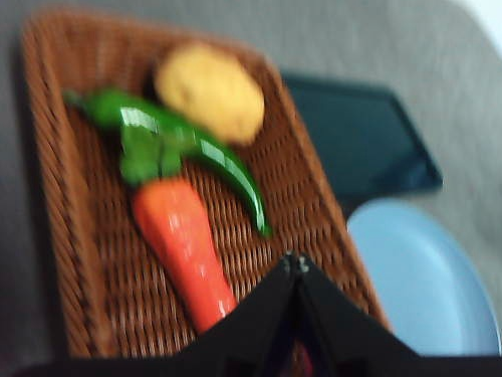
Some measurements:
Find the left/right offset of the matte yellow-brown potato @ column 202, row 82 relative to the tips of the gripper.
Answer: Roughly 69 millimeters left.
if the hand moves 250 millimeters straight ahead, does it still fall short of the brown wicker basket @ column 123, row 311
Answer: no
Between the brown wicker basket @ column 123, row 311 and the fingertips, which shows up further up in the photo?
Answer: In the photo, the fingertips appear further up.
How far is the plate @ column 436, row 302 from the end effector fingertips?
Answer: Something like 368 millimeters.
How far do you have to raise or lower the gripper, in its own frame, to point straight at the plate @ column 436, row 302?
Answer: The gripper should go 207 millimeters down.
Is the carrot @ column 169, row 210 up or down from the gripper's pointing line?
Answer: Shift down.
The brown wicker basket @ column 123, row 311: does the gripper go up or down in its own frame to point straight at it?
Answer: Go down.
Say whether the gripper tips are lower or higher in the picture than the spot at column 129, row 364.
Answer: In the picture, the gripper tips appear higher than the spot at column 129, row 364.
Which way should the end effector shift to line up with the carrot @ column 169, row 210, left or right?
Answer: Looks like left.
